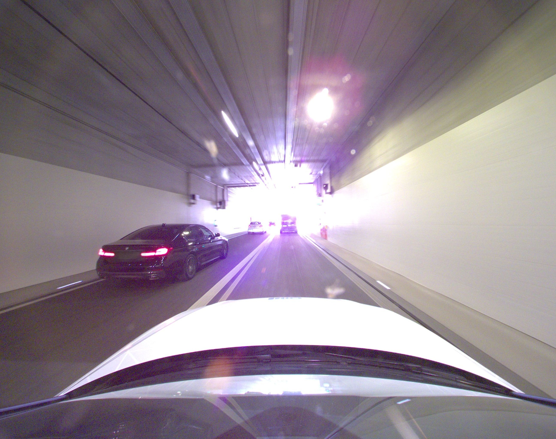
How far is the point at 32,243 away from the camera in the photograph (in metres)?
5.03

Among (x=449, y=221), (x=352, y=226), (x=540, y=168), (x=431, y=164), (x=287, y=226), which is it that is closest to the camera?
(x=540, y=168)

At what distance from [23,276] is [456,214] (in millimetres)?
9215

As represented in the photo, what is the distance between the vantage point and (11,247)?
4632mm

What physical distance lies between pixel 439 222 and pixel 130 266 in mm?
5917

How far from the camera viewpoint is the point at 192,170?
13702 mm

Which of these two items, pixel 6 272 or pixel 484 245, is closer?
pixel 484 245

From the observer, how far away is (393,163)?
558 cm

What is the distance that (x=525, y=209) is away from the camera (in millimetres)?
2586

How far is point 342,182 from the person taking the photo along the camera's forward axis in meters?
10.4

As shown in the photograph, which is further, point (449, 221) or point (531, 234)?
point (449, 221)

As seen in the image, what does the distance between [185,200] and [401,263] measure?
11.7 m

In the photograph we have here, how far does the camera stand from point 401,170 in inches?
205

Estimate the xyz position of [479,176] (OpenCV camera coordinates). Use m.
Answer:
(3.00, -0.62, 3.16)

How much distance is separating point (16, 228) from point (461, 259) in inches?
362

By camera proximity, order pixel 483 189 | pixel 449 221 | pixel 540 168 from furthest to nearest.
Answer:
1. pixel 449 221
2. pixel 483 189
3. pixel 540 168

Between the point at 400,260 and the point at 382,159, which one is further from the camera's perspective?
the point at 382,159

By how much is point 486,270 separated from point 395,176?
9.85 ft

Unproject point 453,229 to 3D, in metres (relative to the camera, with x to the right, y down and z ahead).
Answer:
(3.03, 0.20, 3.68)

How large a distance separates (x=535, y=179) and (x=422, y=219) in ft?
6.81

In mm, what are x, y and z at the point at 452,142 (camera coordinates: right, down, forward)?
(2970, -1309, 3632)

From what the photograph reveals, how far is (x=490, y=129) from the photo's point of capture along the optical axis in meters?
2.98

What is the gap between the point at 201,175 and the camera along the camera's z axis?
15.0m
